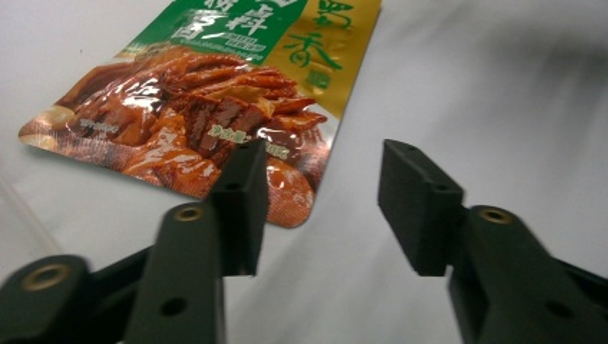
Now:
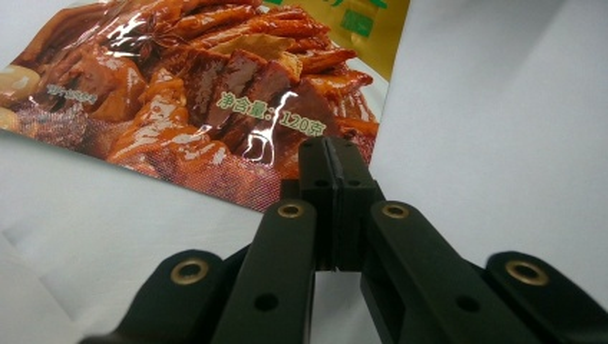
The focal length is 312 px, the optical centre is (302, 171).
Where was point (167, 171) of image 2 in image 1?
[167, 181]
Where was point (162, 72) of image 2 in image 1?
[169, 110]
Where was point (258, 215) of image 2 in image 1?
hidden
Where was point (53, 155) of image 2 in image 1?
[80, 170]
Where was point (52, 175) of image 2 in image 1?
[78, 184]
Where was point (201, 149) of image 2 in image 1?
[195, 166]
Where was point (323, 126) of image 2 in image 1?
[287, 150]
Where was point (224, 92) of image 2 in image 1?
[214, 125]
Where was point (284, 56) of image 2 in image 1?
[261, 101]
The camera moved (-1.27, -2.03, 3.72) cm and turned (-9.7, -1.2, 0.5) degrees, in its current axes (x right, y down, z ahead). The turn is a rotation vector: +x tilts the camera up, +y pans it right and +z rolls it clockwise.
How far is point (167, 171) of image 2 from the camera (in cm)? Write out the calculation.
In image 1: (167, 181)
Lens distortion: small
Without the rotation = (167, 181) rotated by (9.7, 1.2, -0.5) degrees = (173, 129)
Disparity in y = 129 − 171 = -42 px
Pixels from centre = 129 − 171 = -42 px
Depth = (focal length × move down − pixels from centre × move ahead) ÷ disparity = (312 × (-2.03) − (-42) × 3.72) ÷ (-42) = (-633.36 − (-156.24)) ÷ (-42) = -477.12 ÷ (-42) = 11.4 cm
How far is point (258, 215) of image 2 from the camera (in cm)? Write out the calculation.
In image 1: hidden, so can't triangulate
Depth by eye ≈ 11.0 cm
